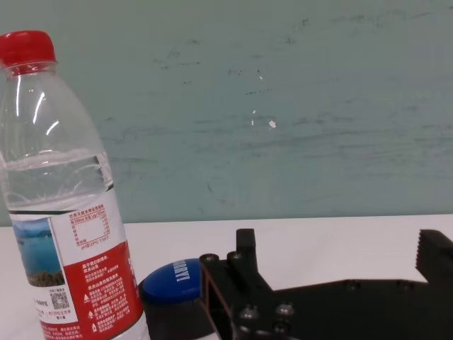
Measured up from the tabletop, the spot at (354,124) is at 11.0 cm.
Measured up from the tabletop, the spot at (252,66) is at 19.5 cm.
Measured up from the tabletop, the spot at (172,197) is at 3.6 cm.
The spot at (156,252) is 0.0 cm above the tabletop.
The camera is 18.1 cm above the tabletop.
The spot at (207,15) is 26.4 cm above the tabletop.
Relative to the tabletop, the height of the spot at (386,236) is 0.0 cm.
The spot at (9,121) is 18.1 cm above the tabletop.
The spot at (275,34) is 22.5 cm above the tabletop.
